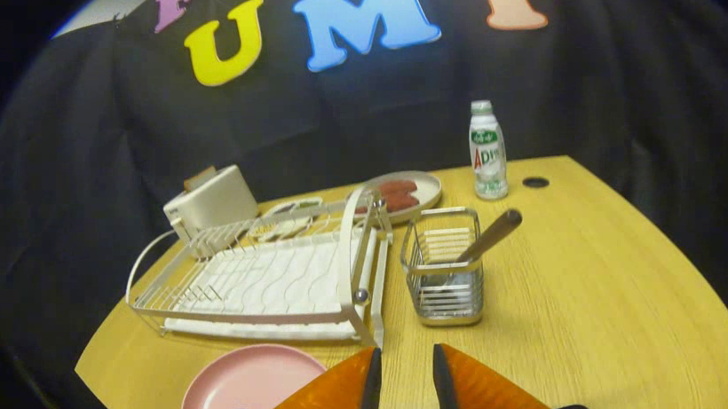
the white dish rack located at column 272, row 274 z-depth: 45.7 centimeters
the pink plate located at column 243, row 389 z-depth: 23.4 centimeters
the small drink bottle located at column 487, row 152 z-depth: 45.2 centimeters
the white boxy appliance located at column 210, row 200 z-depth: 59.9 centimeters
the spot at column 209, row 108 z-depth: 76.6 centimeters
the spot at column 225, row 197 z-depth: 64.7 centimeters
